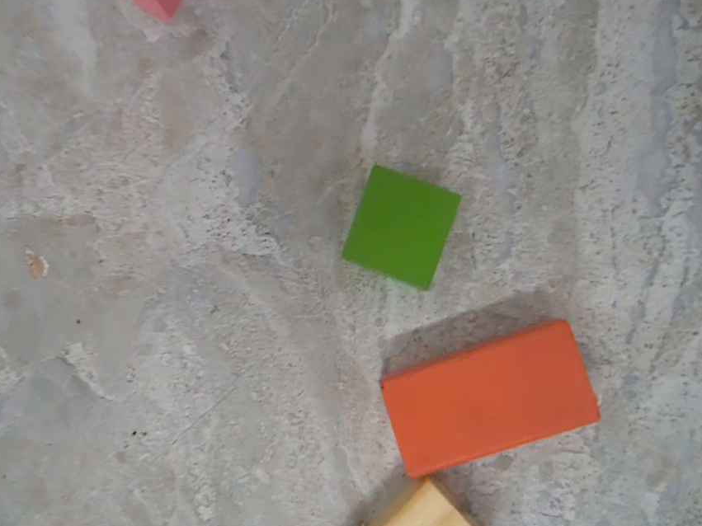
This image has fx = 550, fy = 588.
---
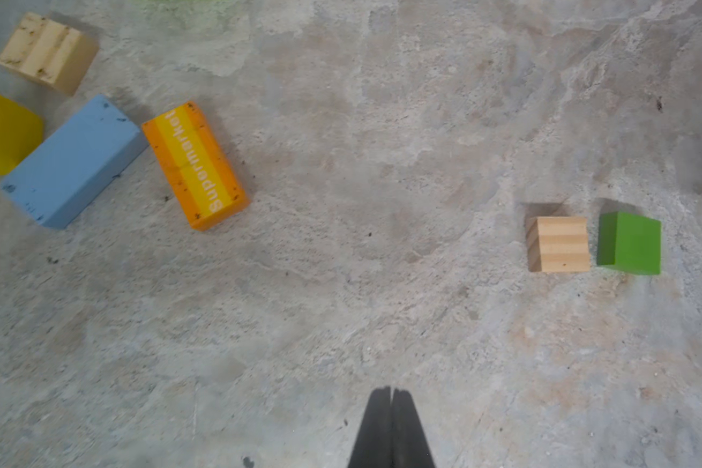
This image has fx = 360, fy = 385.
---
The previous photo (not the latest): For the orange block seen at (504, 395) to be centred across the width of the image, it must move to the left.
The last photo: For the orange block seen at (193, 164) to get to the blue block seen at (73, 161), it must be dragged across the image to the left.
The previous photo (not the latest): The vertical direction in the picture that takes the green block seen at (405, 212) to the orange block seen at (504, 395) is down.
